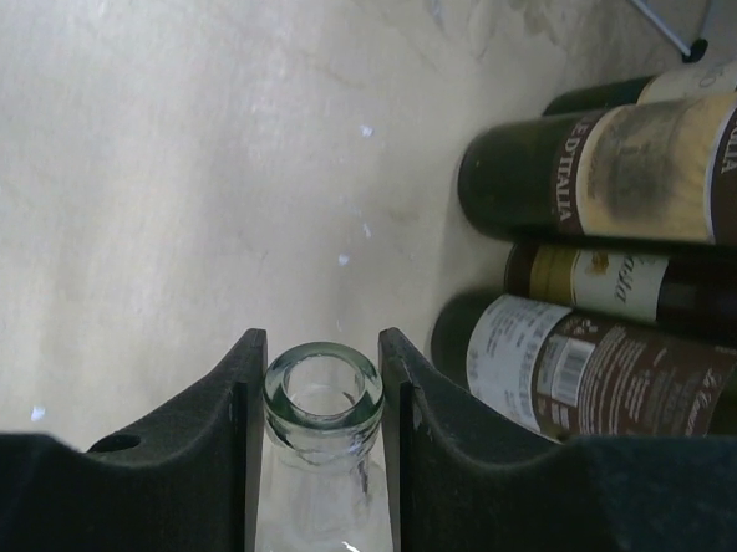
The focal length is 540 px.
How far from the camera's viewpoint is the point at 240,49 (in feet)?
0.82

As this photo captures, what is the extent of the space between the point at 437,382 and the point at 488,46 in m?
0.29

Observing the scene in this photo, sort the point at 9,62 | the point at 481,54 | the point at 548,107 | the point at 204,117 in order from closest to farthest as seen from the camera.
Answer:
the point at 9,62
the point at 204,117
the point at 481,54
the point at 548,107

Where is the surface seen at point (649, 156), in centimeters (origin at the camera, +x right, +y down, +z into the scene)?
(11.9, -5.1, 23.8)

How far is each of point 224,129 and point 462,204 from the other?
152mm

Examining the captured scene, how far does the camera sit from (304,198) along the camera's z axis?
28.0 centimetres

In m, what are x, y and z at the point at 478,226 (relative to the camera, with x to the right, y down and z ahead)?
(0.067, -0.030, 0.337)

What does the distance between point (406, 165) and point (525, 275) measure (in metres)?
0.11

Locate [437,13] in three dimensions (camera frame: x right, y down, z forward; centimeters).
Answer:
(3.9, -15.0, 31.2)

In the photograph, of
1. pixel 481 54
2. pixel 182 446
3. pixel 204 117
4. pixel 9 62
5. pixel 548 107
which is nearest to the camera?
pixel 182 446

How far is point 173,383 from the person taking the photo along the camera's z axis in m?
0.25

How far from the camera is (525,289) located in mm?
353

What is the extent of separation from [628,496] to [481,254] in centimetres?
32.7

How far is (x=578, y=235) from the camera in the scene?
0.28 metres

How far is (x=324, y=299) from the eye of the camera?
294 mm

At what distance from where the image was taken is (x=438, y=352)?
33.4cm

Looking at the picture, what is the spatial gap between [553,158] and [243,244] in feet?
0.53

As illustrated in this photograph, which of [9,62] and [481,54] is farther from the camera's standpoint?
[481,54]

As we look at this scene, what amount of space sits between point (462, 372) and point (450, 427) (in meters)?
0.24

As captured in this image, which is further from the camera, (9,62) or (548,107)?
(548,107)

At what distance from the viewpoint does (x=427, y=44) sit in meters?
0.31

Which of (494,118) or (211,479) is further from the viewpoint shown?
(494,118)

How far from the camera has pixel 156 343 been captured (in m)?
0.25
